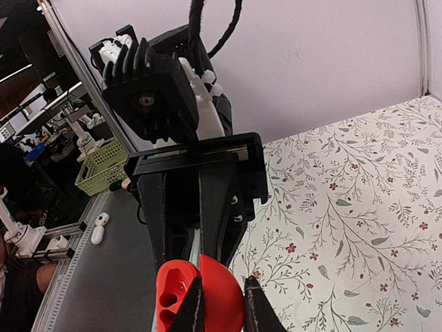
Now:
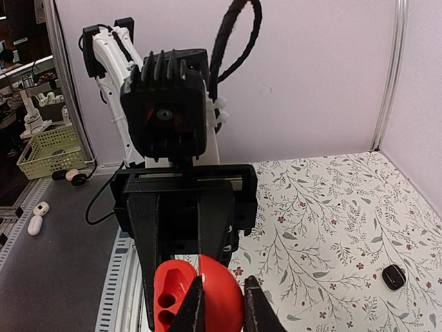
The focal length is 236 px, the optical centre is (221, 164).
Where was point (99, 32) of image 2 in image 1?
[103, 45]
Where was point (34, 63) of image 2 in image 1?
[67, 91]
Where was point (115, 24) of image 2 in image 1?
[117, 34]
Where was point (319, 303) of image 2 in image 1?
[379, 274]
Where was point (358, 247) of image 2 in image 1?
[420, 205]
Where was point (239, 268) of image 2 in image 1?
[291, 244]
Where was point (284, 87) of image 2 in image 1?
[311, 48]
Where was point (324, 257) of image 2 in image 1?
[382, 221]
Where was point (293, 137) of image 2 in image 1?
[336, 99]
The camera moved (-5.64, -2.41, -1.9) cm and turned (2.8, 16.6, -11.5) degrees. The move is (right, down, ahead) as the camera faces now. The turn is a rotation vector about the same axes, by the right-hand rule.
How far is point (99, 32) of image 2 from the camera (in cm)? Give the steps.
Match in image 1: (103, 45)
Lens distortion: too large to triangulate
Depth by eye ≈ 31.3 cm
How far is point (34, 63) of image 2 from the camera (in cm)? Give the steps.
Match in image 1: (67, 91)
Lens distortion: too large to triangulate
Depth by eye ≈ 55.0 cm
